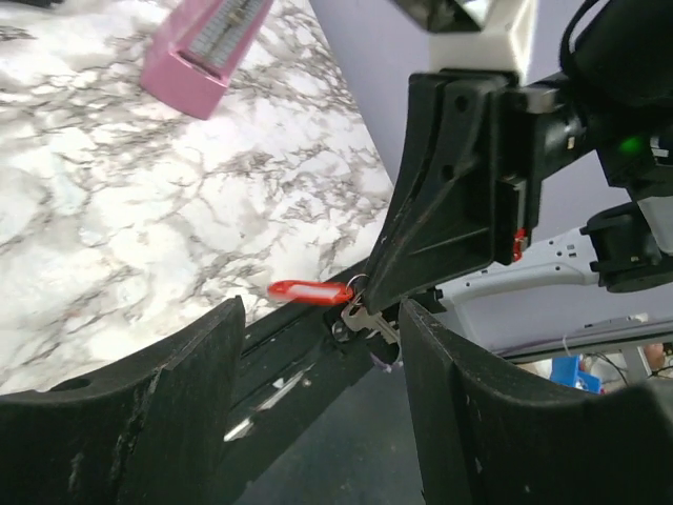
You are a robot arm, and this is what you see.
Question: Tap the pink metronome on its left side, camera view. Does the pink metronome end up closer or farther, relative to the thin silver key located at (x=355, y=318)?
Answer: closer

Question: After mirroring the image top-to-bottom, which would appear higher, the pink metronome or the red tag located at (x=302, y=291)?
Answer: the red tag

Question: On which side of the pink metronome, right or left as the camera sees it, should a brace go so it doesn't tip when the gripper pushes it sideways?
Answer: left

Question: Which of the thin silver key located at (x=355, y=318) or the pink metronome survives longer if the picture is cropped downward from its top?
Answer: the thin silver key

